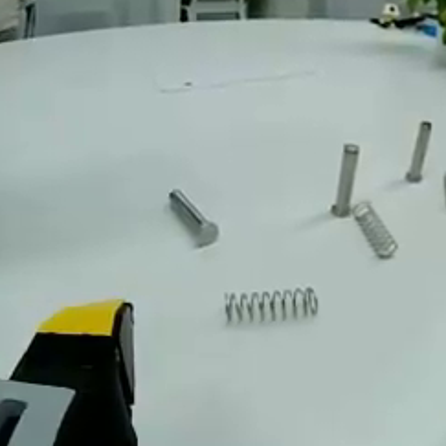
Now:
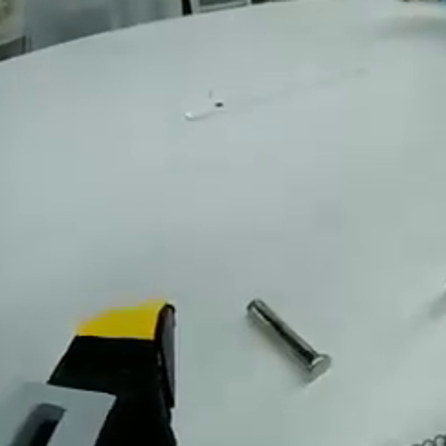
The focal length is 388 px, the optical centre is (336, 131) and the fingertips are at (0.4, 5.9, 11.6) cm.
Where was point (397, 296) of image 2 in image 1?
[288, 208]
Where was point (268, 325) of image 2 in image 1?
[180, 206]
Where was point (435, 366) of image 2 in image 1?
[303, 252]
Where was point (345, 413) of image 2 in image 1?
[220, 268]
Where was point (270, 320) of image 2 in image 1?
[183, 201]
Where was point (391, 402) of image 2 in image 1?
[258, 267]
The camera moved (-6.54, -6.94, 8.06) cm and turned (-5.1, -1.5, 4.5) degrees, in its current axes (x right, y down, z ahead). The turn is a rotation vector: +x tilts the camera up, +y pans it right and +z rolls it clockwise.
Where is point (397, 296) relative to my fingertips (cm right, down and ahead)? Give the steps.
Same point in image 1: (288, 208)
Lens distortion: too large to triangulate
Depth ≈ 23.1 cm
Right of the camera ≈ 3.9 cm
Down from the camera ≈ 10.6 cm
Offset = (right, down, depth) − fingertips = (3.9, 10.6, 23.1) − (0.4, 5.9, 11.6) = (3.5, 4.7, 11.5) cm
Between the fingers? no
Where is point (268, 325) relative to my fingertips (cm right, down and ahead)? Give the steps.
Same point in image 1: (180, 206)
Lens distortion: too large to triangulate
Depth ≈ 19.6 cm
Right of the camera ≈ -3.8 cm
Down from the camera ≈ 10.9 cm
Offset = (right, down, depth) − fingertips = (-3.8, 10.9, 19.6) − (0.4, 5.9, 11.6) = (-4.2, 5.0, 8.0) cm
Between the fingers? no
